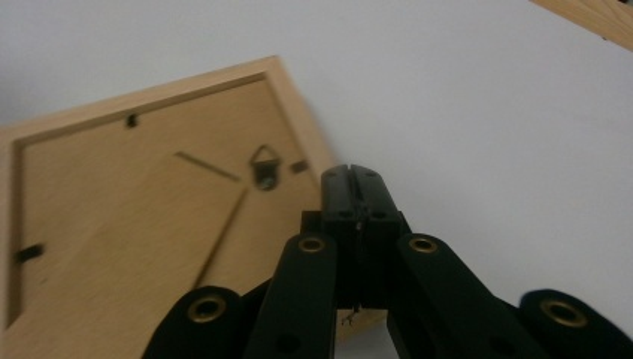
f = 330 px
[INFO] pixel [230, 114] depth value: 5 inches
[INFO] larger camera distance pixel [142, 253] or pixel [587, 160]: pixel [587, 160]
[INFO] pixel [577, 83] distance to camera: 8 inches
[INFO] pixel [120, 317] camera range: 4 inches
[INFO] pixel [447, 129] observed depth: 7 inches
[INFO] pixel [497, 20] camera range: 9 inches
